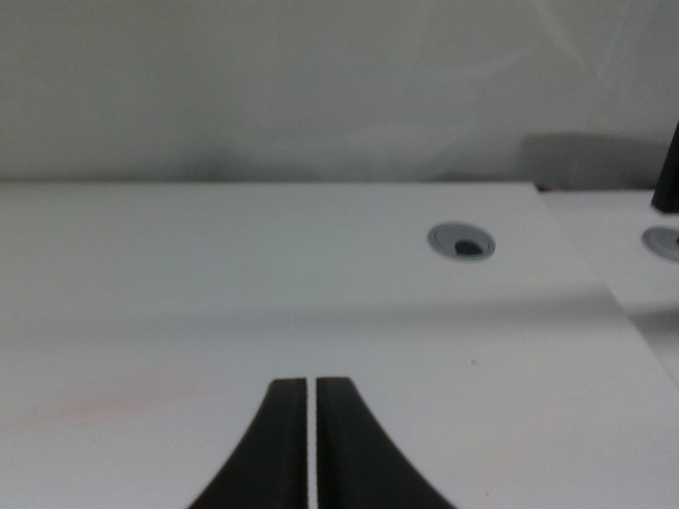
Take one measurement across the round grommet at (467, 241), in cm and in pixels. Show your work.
Physical span: about 5.6 cm
Edges: (429, 241), (492, 241)
Span in pixels = 492 - 429 = 63 px
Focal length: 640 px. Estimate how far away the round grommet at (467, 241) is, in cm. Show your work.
Distance from the camera = focal length * physical span / span in pixels = 640 * 5.6 / 63 = 56.9 cm
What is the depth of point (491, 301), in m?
0.484
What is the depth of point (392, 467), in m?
0.084
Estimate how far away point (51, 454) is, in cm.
36.0
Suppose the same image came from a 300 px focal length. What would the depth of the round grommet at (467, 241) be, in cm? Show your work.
Distance from the camera = focal length * physical span / span in pixels = 300 * 5.6 / 63 = 26.7 cm
